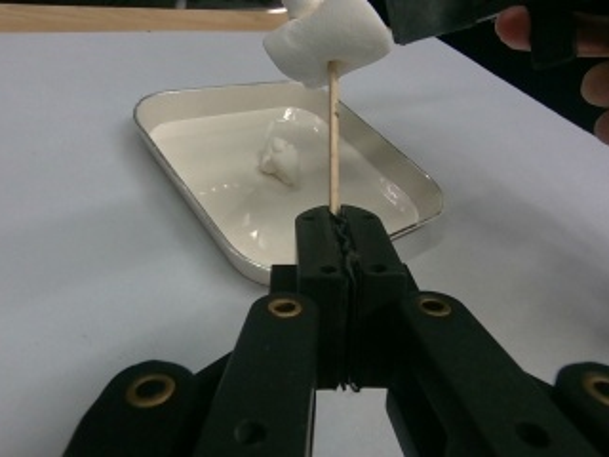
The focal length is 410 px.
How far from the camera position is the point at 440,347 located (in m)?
0.06

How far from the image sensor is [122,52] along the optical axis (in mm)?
303

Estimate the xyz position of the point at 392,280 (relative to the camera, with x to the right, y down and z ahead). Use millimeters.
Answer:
(17, 10, 80)

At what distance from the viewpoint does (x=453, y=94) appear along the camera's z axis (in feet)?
1.45

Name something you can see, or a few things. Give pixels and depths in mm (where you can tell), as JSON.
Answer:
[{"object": "white marshmallow", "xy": [328, 39], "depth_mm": 165}, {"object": "tray", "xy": [177, 101], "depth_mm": 252}, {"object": "thin wooden skewer", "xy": [332, 134]}]

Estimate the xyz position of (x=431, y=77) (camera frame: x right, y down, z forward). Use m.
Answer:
(0.140, -0.168, 0.459)

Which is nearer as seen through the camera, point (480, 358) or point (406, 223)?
point (480, 358)

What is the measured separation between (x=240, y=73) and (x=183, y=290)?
0.22m

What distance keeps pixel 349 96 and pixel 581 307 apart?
9.26 inches

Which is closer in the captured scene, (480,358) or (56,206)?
(480,358)

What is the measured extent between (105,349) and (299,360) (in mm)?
118

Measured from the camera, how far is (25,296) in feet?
0.51

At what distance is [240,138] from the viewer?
0.27 metres

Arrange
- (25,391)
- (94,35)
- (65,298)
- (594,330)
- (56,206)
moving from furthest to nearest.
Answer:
(94,35) → (594,330) → (56,206) → (65,298) → (25,391)

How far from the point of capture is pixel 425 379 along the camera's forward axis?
2.45 inches

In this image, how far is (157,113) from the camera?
0.24 m

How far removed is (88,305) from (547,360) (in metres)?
0.22

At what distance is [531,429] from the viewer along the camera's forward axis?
4.9 cm
